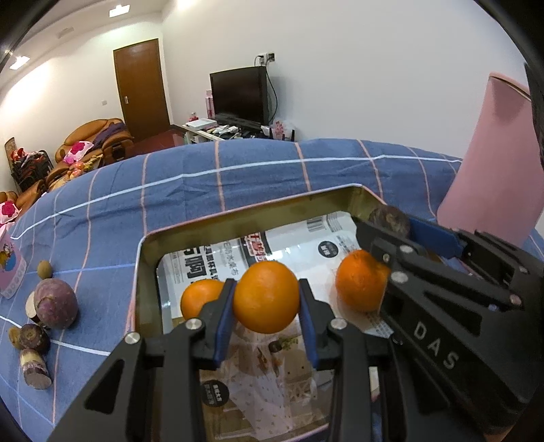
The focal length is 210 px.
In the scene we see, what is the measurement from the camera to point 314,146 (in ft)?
0.722

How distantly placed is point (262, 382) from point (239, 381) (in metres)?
0.015

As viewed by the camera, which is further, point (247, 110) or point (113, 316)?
point (247, 110)

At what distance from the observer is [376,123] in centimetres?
83.6

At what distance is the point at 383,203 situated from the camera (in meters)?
0.157

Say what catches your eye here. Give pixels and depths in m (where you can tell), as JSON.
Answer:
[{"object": "round orange fruit", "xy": [266, 296], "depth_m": 0.094}, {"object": "purple round fruit", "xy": [56, 303]}, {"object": "blue checked cloth", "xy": [238, 177], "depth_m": 0.206}]

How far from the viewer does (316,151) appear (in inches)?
8.49

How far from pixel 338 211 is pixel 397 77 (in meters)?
0.953

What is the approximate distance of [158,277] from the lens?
0.154 meters

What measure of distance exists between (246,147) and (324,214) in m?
0.110

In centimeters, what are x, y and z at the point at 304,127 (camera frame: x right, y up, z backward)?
(25.0, 69.1, -122.8)

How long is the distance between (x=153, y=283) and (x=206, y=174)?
0.121 metres

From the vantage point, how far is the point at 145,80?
8.562 ft

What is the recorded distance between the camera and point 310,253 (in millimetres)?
179

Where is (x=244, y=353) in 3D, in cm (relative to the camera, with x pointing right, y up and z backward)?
(-1.4, -7.9, -12.0)

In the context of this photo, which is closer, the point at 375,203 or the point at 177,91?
the point at 375,203

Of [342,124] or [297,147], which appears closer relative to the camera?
[297,147]

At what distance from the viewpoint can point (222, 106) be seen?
1.585m
